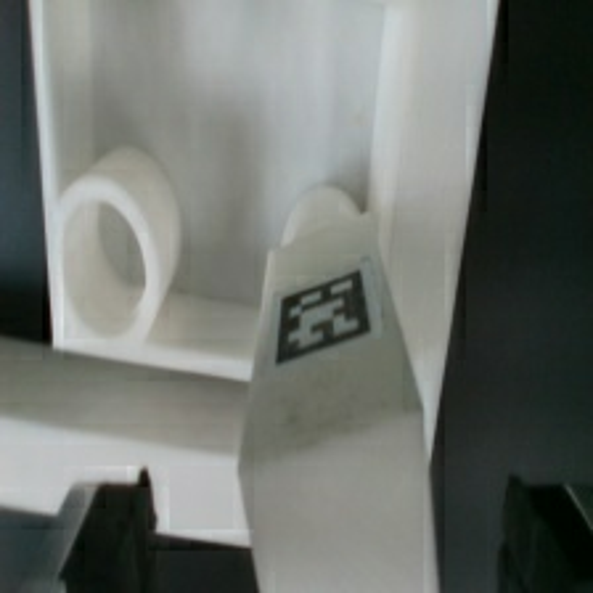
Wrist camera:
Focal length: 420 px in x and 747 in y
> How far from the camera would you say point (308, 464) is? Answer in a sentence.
The z-distance from the camera to point (308, 464) is 69mm.
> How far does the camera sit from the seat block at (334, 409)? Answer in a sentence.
Seen from the camera, the seat block at (334, 409) lies at a depth of 73mm.
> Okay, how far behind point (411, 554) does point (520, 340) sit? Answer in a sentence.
Along the viewing axis, point (520, 340) lies beyond point (411, 554) by 89mm.
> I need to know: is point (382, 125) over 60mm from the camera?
Yes
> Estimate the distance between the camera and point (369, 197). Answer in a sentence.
The depth of point (369, 197) is 146mm.
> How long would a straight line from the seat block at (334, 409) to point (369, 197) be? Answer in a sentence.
The seat block at (334, 409) and point (369, 197) sit about 81mm from each other.
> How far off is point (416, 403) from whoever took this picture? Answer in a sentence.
Point (416, 403) lies at roughly 68mm from the camera.
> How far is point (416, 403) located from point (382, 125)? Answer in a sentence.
Point (382, 125) lies at a distance from point (416, 403) of about 78mm.
